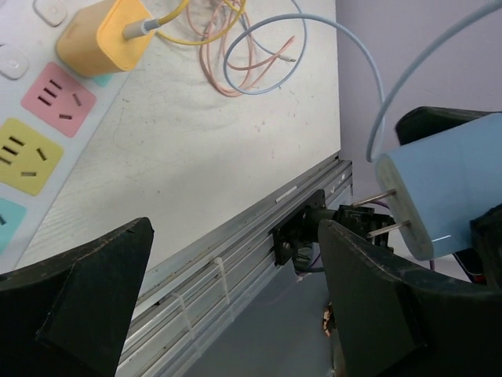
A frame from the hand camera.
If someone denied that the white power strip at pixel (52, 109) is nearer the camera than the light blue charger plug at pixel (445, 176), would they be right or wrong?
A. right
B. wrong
A
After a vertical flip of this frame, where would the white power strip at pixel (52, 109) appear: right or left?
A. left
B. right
A
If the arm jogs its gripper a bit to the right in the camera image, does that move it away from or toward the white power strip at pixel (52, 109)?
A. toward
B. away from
B
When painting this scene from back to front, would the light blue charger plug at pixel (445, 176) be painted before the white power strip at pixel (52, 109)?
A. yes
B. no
B
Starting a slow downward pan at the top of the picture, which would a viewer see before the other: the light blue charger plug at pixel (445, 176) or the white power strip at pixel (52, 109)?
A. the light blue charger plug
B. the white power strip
B
